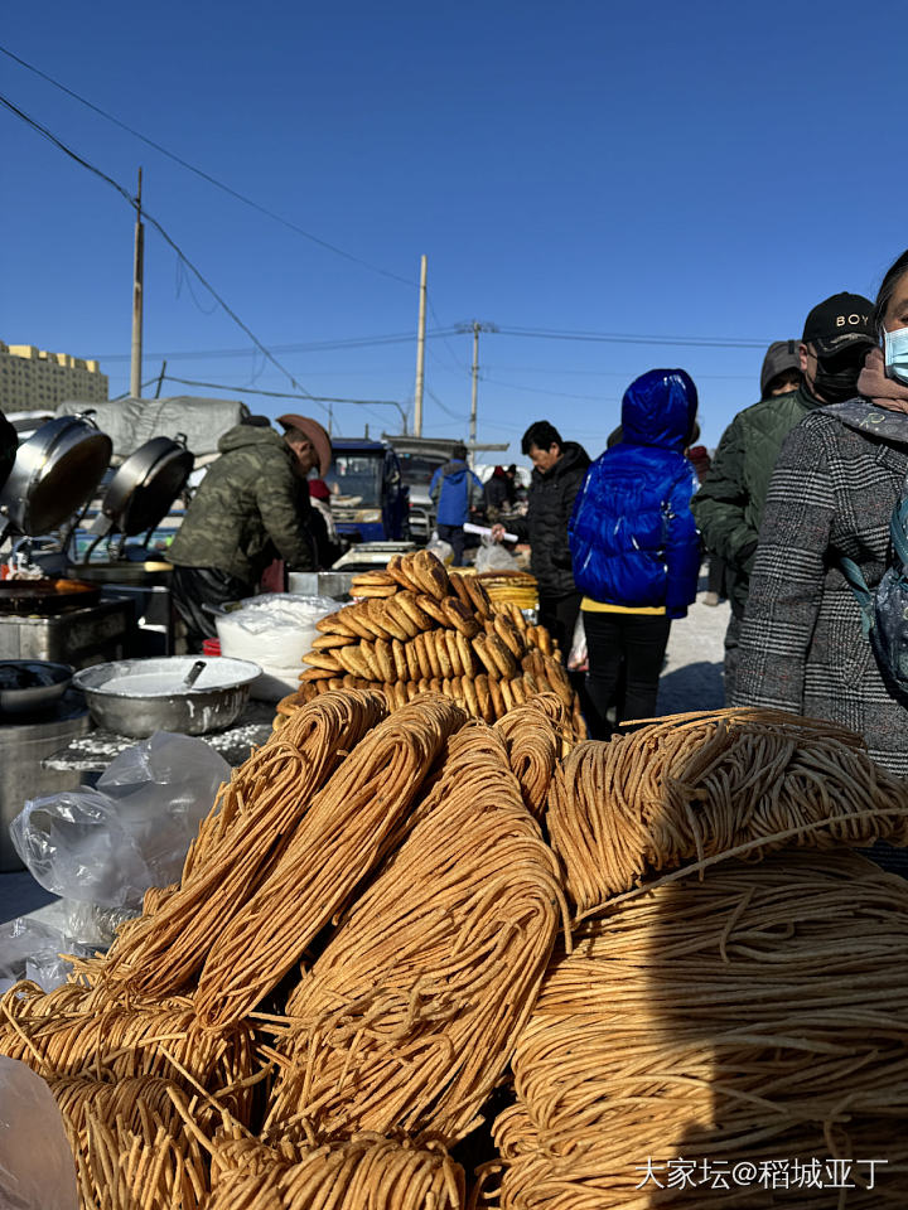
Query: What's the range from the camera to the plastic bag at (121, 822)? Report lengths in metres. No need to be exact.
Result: ~1.32 metres
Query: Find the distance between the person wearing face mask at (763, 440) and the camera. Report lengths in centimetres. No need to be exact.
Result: ~198 centimetres
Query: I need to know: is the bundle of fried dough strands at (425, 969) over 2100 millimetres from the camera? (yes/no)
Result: no
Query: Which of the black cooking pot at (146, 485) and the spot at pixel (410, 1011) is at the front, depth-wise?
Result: the spot at pixel (410, 1011)
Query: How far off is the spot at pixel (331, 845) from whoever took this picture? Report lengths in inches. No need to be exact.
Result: ~38 inches
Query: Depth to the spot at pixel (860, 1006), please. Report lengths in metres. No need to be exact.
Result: ~0.81 metres
